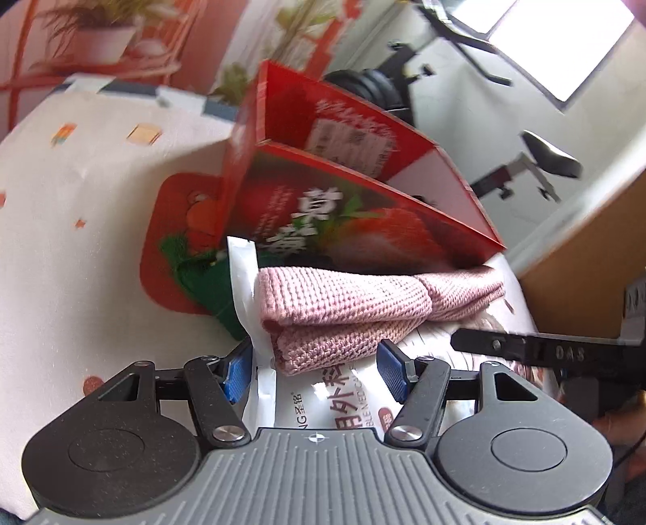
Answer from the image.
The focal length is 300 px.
Tell me the distance from the viewpoint to the exercise bike at (525, 161). Give it in mm. -> 759
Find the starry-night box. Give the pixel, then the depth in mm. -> Not visible.
At which pixel can you see the folded pink knitted cloth, and how far away, in mm? -> (343, 299), 158 millimetres
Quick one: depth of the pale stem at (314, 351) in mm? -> No pale stem in view.
What is the distance between the camera and the spot at pixel (268, 234) in mm? -> 243
Depth estimate for the red strawberry box at (343, 225), please. Give it in mm. -> 247
What is the depth value of the spot at pixel (199, 87) in mm? -> 649
